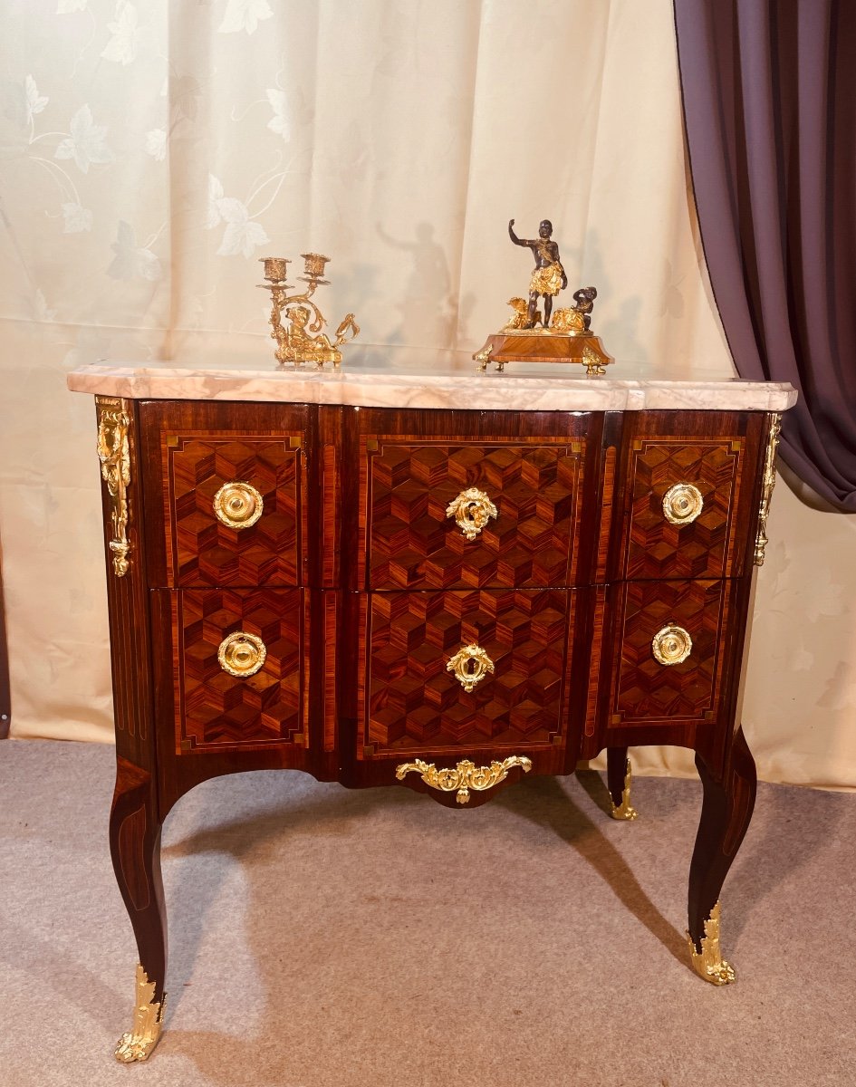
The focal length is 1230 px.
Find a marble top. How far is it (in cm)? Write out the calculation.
Position in the image: (427, 385)
Edge pixels: (69, 374), (791, 390)
Apparent size = √((791 − 69)² + (390 − 374)²) = 722 px
True size ≈ 90.7 cm
Depth = focal length × true size / apparent size = 1230 × 90.7 / 722 = 154.5 cm
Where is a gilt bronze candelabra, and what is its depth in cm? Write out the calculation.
Position in the image: (302, 314)
Edge pixels: (282, 256), (322, 366)
Apparent size = √((322 − 282)² + (366 − 256)²) = 117 px
True size ≈ 16.6 cm
Depth = focal length × true size / apparent size = 1230 × 16.6 / 117 = 174.5 cm
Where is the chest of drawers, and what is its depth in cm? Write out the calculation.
Position in the image: (428, 596)
Edge pixels: (113, 618), (759, 558)
Apparent size = √((759 − 113)² + (618 − 558)²) = 649 px
True size ≈ 85.4 cm
Depth = focal length × true size / apparent size = 1230 × 85.4 / 649 = 161.9 cm
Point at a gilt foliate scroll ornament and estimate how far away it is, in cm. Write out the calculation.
Position in the image: (115, 473)
Edge pixels: (110, 397), (121, 575)
Apparent size = √((121 − 110)² + (575 − 397)²) = 178 px
True size ≈ 22.3 cm
Depth = focal length × true size / apparent size = 1230 × 22.3 / 178 = 154.1 cm
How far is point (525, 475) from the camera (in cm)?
158.2
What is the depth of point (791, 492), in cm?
226.6
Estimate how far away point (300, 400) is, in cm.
152.2
